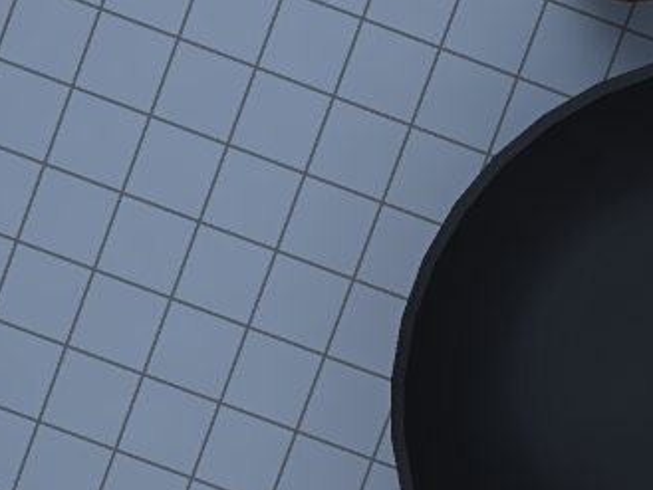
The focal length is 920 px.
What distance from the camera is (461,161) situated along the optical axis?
0.821ft

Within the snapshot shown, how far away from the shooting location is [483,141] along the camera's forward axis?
0.817 feet

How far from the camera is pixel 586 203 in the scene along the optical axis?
0.774 feet

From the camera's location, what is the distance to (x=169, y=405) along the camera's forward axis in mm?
266
